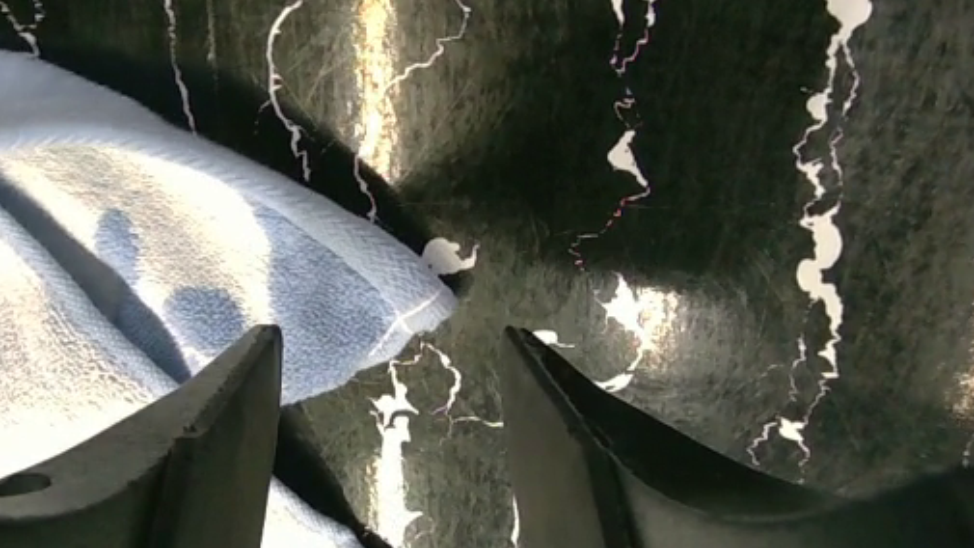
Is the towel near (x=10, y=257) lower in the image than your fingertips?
No.

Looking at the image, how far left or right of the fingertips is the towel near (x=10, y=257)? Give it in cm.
9.6cm left.

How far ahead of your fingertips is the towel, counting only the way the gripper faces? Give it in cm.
4.0cm.

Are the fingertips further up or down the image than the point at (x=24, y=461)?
Up.

